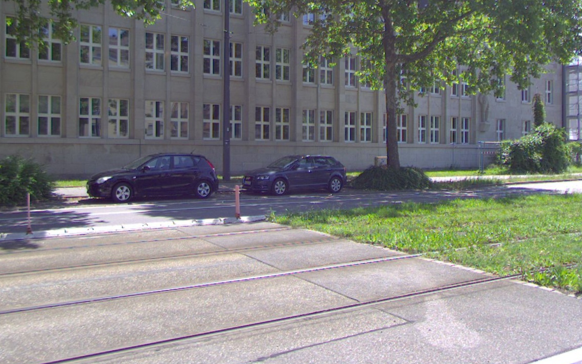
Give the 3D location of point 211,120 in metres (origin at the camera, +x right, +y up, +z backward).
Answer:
(-5.29, 3.90, -33.03)

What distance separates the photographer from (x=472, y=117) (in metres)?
39.6

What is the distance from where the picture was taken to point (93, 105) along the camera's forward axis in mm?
29742

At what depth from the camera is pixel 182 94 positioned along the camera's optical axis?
88.6ft

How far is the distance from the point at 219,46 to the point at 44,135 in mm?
10551

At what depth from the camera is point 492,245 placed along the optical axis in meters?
7.80

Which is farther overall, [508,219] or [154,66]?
[154,66]

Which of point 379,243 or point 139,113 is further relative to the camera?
point 139,113

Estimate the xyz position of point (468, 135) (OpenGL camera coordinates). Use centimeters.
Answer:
(1376, 354, -3978)

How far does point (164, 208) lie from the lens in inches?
499

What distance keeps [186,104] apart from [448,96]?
2098cm

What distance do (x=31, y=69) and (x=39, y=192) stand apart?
10.5m

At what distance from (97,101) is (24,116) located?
414cm

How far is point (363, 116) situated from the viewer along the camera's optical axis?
3438 centimetres

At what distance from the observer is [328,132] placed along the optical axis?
129 feet

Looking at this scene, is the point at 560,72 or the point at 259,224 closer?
the point at 259,224

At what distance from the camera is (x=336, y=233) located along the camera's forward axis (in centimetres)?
888

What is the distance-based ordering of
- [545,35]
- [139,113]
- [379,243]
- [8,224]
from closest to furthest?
[379,243], [8,224], [545,35], [139,113]

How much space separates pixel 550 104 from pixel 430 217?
131 ft

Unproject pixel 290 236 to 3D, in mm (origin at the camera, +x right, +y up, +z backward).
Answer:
(-24, -882, -8593)

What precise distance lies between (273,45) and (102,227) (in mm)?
22815

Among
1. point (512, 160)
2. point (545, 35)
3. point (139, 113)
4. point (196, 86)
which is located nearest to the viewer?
point (545, 35)

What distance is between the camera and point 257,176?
58.8ft
